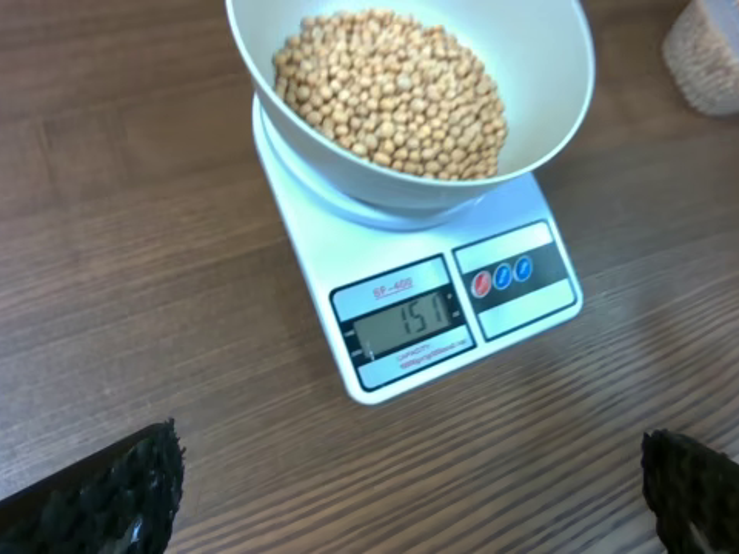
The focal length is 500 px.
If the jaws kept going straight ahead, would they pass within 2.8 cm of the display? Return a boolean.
False
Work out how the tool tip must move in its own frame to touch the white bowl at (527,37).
Roughly 5.7 cm to the right, 7.1 cm up and 23.2 cm forward.
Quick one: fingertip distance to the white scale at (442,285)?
18.2 cm in a straight line.
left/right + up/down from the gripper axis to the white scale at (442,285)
To line the gripper up with the white scale at (442,285) in its own frame, it should move 1.0 cm to the right and 5.2 cm down.
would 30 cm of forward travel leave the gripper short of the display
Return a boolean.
False
